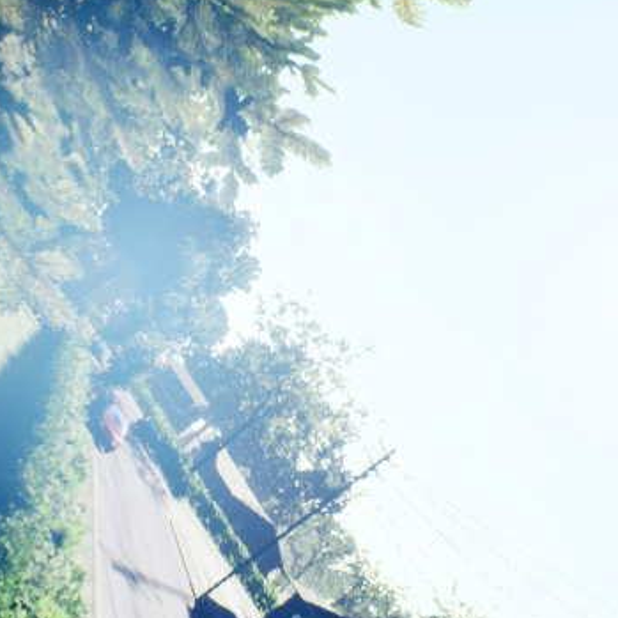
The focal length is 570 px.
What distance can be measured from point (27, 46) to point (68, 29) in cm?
53

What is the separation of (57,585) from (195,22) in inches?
230

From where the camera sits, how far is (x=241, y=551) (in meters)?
63.2

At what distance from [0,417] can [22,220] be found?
388 inches

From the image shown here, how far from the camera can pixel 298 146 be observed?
656 cm

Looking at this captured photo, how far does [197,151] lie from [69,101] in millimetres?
51611

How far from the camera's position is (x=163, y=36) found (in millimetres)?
5897

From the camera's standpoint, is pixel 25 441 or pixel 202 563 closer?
pixel 25 441

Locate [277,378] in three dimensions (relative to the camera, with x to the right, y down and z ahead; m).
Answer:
(-3.74, 7.16, 59.93)

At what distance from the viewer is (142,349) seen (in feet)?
97.6

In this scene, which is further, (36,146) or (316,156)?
(316,156)

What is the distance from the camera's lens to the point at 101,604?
42.5 feet

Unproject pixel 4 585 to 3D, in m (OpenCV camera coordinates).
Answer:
(-2.79, 2.51, 4.92)

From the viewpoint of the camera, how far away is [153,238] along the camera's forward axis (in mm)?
69725

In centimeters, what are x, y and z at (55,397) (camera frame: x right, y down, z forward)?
(-606, 210, 1284)

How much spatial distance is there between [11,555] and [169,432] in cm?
5871

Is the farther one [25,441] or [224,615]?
[224,615]

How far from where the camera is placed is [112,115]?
5826 millimetres

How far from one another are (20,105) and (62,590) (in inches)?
190

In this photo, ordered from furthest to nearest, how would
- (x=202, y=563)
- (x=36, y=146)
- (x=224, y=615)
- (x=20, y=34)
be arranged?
(x=202, y=563)
(x=224, y=615)
(x=20, y=34)
(x=36, y=146)

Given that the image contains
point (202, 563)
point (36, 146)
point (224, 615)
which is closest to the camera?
point (36, 146)

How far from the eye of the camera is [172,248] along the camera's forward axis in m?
68.8

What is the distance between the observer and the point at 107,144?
8010mm
